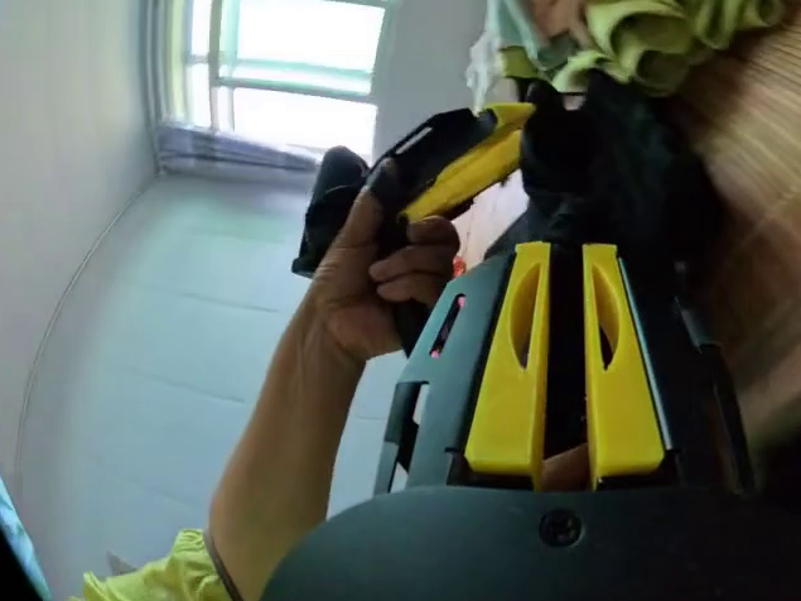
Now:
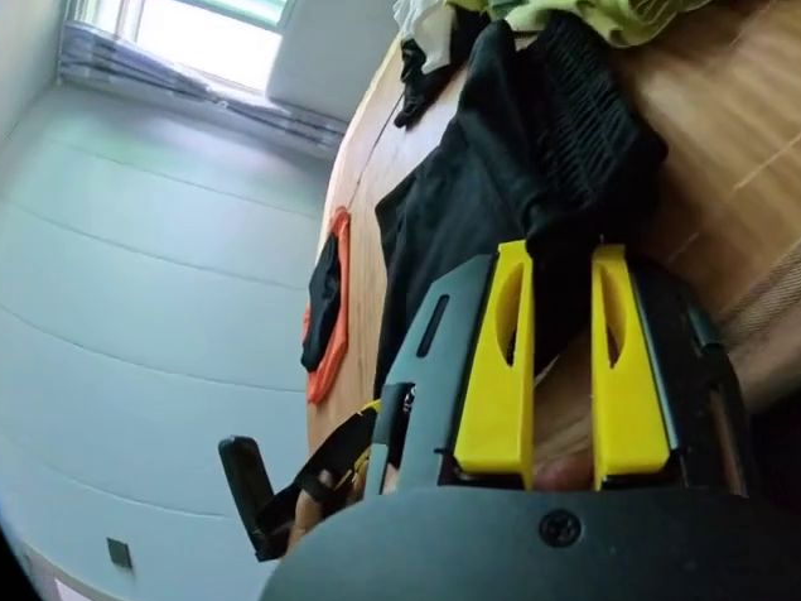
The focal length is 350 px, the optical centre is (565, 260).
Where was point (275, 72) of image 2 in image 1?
[378, 138]
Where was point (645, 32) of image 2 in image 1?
[662, 90]
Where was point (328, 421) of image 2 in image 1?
hidden
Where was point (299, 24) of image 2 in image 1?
[388, 92]
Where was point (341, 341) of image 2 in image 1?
hidden
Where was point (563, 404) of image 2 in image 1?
hidden
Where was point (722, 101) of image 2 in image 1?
[728, 162]
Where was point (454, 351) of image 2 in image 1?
moved
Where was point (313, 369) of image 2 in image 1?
hidden
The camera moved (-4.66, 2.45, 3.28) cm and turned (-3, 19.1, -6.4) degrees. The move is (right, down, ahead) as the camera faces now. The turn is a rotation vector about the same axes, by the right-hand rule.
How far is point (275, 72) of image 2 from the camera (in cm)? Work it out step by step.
Match in image 1: (378, 138)
Lens distortion: too large to triangulate
Depth by eye ≈ 160.6 cm
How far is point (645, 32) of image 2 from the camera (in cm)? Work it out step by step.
Match in image 1: (662, 90)
Lens distortion: too large to triangulate
Depth by eye ≈ 19.5 cm
